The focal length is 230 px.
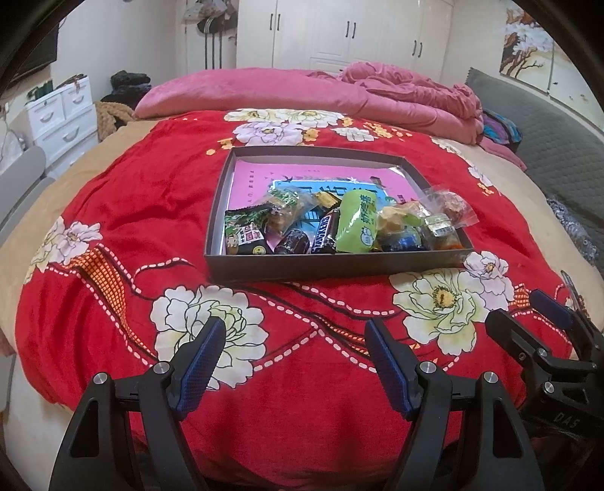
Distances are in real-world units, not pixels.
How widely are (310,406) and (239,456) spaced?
2.53 inches

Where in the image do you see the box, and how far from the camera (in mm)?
(332, 266), 211 mm

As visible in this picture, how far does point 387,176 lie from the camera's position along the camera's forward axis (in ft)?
1.18

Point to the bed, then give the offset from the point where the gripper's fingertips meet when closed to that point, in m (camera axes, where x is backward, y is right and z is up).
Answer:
(125,212), offset (-0.125, -0.240, 0.100)

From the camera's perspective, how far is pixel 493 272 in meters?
0.22

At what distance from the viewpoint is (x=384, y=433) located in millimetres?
129

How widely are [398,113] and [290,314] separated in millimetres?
777

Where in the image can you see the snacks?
(343, 226)

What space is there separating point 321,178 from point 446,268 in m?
0.22

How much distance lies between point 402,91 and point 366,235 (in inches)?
30.75

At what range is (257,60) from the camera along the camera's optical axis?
5.962ft

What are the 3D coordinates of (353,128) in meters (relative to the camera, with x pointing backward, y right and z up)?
(-0.493, 0.136, 0.318)

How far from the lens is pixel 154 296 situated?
6.77 inches

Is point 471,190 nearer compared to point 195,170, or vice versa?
point 195,170

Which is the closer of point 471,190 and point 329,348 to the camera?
point 329,348

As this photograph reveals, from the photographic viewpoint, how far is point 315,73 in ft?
2.54

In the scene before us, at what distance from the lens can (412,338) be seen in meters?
0.18

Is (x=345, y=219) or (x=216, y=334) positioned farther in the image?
(x=345, y=219)

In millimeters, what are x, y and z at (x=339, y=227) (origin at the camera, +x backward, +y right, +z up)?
(-215, 39, 29)

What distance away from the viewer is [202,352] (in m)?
0.08
